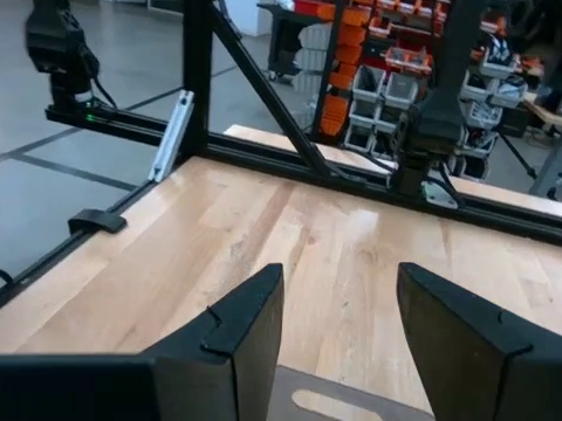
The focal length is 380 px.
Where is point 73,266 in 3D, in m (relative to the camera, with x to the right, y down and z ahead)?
(-0.211, 0.057, 0.394)

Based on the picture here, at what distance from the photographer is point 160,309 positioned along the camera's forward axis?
36.1 centimetres

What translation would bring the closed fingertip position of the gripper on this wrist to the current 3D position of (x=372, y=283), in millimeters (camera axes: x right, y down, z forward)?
(90, 66, 324)

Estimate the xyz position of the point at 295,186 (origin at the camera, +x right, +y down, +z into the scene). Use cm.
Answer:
(2.5, -3.8, 60.9)

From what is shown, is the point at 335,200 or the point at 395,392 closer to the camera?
the point at 395,392

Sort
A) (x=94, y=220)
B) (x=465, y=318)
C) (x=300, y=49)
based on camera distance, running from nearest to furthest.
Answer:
(x=465, y=318), (x=94, y=220), (x=300, y=49)

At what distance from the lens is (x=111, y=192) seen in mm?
2042

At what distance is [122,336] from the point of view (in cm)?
33.0

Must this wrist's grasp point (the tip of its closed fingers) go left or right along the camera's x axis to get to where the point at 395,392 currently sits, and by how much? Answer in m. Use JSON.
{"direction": "right", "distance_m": 0.081}

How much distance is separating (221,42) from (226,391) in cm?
58.1

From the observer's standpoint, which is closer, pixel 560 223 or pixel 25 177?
pixel 560 223

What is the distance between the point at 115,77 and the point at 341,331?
147.01 inches

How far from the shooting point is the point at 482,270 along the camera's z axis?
18.88 inches

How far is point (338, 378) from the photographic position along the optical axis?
12.60 inches

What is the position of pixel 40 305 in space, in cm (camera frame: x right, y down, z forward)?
(-21.4, 8.5, 34.7)

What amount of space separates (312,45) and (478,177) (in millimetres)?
1395

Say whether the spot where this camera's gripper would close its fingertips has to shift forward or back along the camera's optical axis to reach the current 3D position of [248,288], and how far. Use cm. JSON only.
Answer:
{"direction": "back", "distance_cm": 2.2}

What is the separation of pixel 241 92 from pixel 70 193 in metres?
2.253

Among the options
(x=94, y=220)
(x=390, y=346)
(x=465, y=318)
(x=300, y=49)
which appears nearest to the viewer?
(x=465, y=318)

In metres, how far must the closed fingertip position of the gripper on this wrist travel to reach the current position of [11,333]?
0.328

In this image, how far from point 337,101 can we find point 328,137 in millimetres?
248

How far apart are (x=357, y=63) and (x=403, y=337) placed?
7.488ft

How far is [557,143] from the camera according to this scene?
2.194m

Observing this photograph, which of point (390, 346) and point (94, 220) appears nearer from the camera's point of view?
point (390, 346)

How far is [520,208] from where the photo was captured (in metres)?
0.615

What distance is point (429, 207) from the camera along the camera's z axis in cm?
59.0

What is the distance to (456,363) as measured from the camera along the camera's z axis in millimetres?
71
